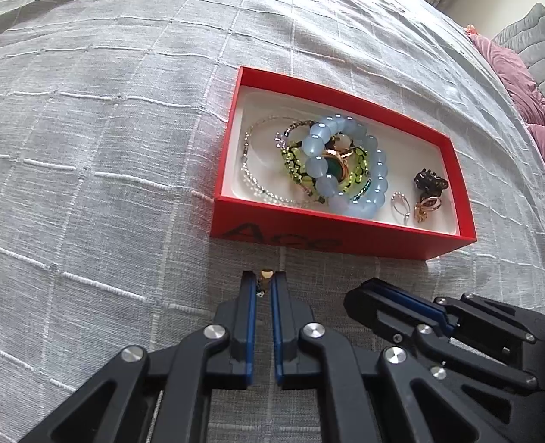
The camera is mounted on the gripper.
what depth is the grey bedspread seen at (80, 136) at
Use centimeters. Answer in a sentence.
The z-distance from the camera to the grey bedspread seen at (80, 136) is 15.2 cm.
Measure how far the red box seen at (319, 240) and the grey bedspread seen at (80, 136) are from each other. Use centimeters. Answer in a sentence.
The distance separating the red box seen at (319, 240) and the grey bedspread seen at (80, 136) is roughly 18.5 cm.
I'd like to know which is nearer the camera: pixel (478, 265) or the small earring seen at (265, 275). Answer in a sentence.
Of pixel (478, 265) and the small earring seen at (265, 275), the camera is closer to the small earring seen at (265, 275).
